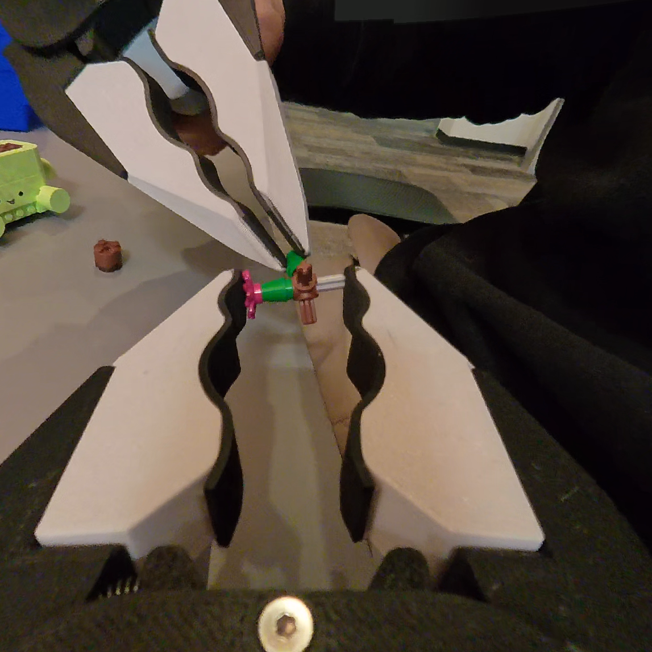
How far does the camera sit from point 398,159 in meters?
2.632

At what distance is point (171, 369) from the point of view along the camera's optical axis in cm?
9.0

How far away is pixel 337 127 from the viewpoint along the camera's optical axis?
2.828 metres

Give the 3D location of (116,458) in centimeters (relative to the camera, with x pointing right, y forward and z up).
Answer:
(-3.4, 7.2, -2.1)

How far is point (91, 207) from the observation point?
319 millimetres

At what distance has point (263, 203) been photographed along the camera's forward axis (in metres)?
0.148

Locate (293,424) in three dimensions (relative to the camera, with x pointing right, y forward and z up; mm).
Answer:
(-17, 223, -47)

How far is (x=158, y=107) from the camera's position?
0.516 ft

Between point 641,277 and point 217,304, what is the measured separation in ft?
0.535

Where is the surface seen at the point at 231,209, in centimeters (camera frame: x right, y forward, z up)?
(-3.2, 14.7, 3.9)

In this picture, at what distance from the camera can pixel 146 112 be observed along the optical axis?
5.96 inches

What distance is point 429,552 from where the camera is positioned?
0.067 metres

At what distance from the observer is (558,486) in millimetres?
74
